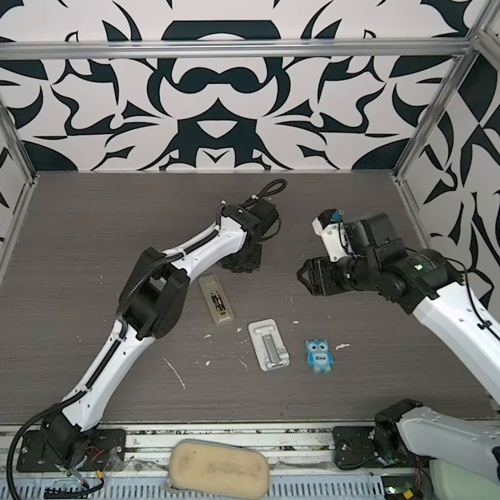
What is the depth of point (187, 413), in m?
0.798
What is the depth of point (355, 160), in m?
1.251
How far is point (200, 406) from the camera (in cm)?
80.7
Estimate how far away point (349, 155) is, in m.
1.229
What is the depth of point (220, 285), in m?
0.966
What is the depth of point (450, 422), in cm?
57.7
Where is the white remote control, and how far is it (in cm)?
(221, 311), 91.9 cm
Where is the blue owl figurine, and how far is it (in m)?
(319, 357), 0.849 m
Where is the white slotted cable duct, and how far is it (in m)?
(118, 488), 0.714 m
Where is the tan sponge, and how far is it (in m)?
(196, 466), 0.697 m
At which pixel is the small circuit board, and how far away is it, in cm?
(399, 492), 71.9 cm
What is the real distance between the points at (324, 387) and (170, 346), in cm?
34.4
